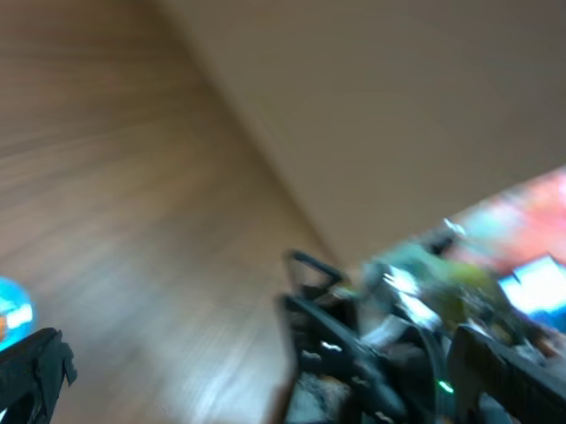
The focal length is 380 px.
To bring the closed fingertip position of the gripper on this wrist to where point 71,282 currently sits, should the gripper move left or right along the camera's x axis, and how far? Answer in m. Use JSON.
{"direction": "left", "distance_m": 0.220}

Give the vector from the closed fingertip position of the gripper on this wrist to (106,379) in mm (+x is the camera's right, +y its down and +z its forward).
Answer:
(-175, 139, 285)

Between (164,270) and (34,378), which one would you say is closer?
(34,378)

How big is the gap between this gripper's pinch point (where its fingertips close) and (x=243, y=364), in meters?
0.494

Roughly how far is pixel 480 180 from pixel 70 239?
765 millimetres

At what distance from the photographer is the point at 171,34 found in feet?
2.593

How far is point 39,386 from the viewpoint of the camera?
80mm

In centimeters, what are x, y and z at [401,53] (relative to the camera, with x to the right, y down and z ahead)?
(22.8, -30.7, 75.3)

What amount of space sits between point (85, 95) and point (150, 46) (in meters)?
0.237

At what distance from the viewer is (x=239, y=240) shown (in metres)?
0.671

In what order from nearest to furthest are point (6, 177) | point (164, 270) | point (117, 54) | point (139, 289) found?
point (6, 177), point (139, 289), point (164, 270), point (117, 54)

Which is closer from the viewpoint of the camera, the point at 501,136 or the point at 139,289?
the point at 139,289

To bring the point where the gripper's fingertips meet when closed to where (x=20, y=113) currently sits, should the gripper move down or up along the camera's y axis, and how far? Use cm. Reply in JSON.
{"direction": "up", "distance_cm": 15.0}

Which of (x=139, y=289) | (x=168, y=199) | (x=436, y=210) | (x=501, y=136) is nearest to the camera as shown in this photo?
(x=139, y=289)

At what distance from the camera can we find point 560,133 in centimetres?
74.3

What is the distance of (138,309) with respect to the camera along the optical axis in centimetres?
44.7

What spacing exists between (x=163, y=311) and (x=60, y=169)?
214mm

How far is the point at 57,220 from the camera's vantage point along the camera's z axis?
0.410m

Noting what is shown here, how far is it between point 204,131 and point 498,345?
2.312 feet

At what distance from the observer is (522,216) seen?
215.3cm

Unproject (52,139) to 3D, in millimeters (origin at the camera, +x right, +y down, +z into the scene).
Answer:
(-282, -89, 448)

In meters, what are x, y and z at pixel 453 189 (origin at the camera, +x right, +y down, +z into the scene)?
(0.359, -0.049, 0.834)

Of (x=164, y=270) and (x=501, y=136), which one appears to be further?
(x=501, y=136)

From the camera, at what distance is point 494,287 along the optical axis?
2217mm

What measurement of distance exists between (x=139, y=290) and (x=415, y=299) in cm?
31.6

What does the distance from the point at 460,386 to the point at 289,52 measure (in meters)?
0.813

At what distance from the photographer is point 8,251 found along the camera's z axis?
1.165 feet
